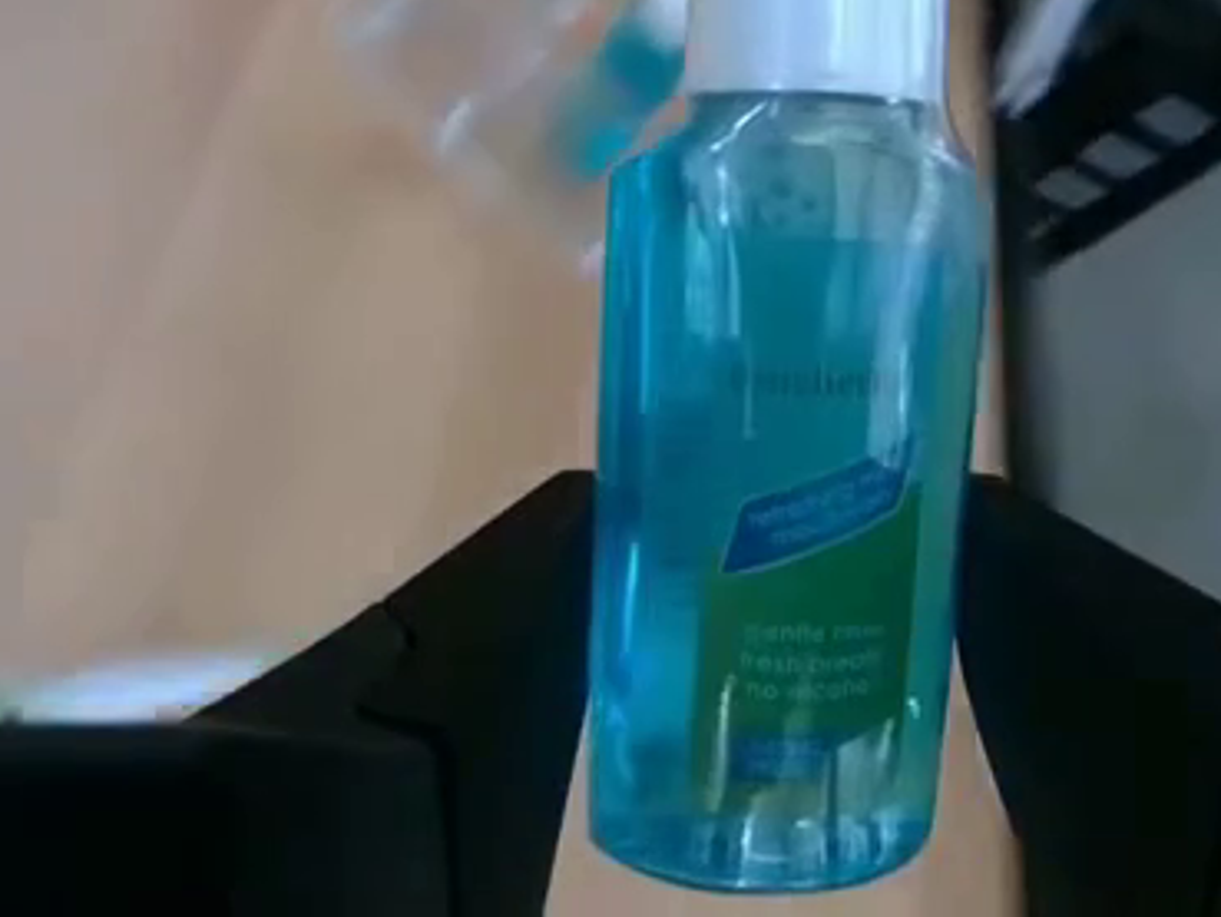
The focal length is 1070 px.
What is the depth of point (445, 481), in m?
0.331
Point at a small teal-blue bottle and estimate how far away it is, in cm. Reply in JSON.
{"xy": [795, 216], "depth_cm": 9.0}
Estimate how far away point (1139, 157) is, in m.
0.725
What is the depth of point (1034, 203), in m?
0.540
